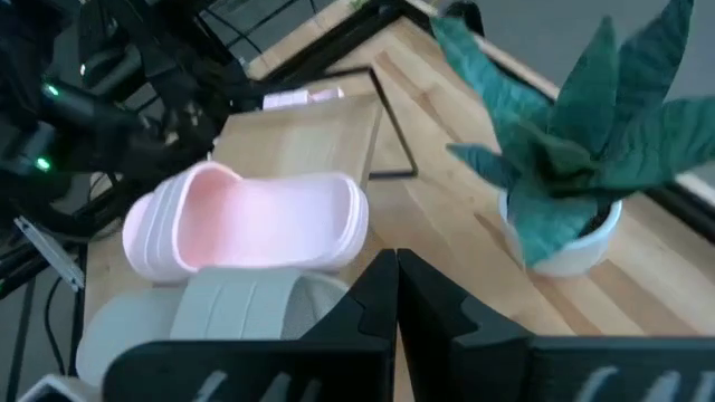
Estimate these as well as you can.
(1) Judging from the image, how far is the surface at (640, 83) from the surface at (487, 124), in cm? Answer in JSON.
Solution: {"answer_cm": 24.4}
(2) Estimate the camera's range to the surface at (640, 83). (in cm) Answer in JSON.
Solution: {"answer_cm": 23.4}
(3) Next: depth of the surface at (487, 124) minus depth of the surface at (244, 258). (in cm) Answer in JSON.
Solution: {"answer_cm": 19.8}
